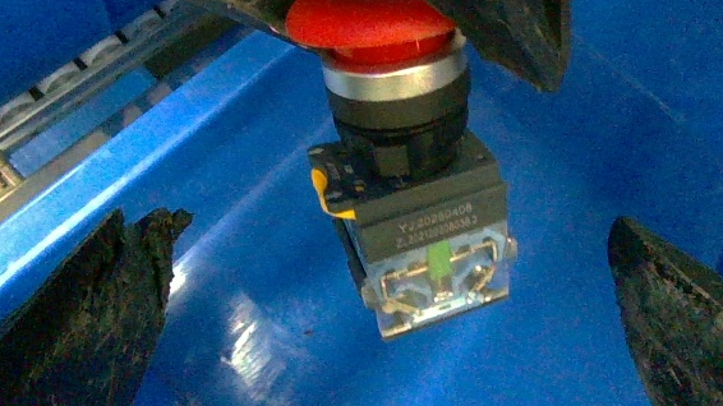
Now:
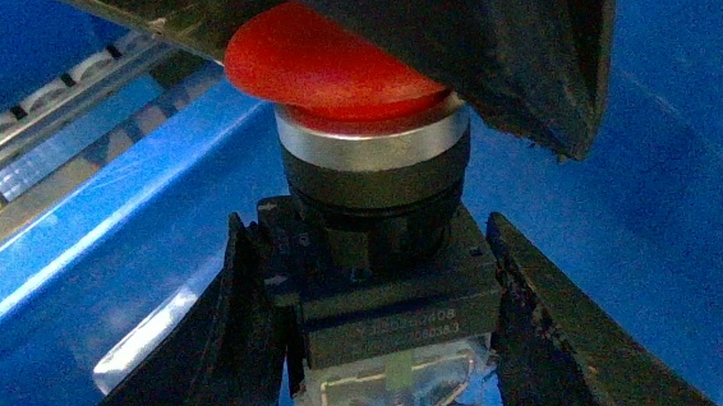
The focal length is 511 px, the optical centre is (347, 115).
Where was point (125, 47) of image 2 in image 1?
[132, 33]
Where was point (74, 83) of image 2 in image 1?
[86, 67]
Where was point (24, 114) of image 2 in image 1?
[42, 95]
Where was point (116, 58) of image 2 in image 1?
[124, 43]
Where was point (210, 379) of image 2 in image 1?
on the gripper
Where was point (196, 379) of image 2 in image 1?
on the gripper
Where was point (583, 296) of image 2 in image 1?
on the gripper
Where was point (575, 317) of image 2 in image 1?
on the gripper
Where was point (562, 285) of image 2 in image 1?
on the gripper
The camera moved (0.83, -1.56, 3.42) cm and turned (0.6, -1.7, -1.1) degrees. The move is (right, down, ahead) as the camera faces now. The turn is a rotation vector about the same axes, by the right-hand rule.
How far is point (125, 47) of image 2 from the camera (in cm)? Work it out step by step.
Same point in image 1: (132, 33)
Lens distortion: small
Without the rotation = (132, 33) rotated by (-0.6, 1.7, 1.1) degrees = (151, 36)
Shift in x = 151 − 125 = 26 px
Pixels from centre = 151 − 347 = -196 px
Depth = (focal length × move right − pixels from centre × move ahead) ÷ shift = (511 × 0.83 − (-196) × 3.42) ÷ 26 = (424.13 − (-670.32)) ÷ 26 = 1094.45 ÷ 26 = 42.1 cm
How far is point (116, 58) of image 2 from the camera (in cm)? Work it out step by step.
Same point in image 1: (124, 43)
Lens distortion: small
Without the rotation = (124, 43) rotated by (-0.6, 1.7, 1.1) degrees = (143, 45)
Shift in x = 143 − 116 = 27 px
Pixels from centre = 143 − 347 = -204 px
Depth = (focal length × move right − pixels from centre × move ahead) ÷ shift = (511 × 0.83 − (-204) × 3.42) ÷ 27 = (424.13 − (-697.68)) ÷ 27 = 1121.81 ÷ 27 = 41.5 cm
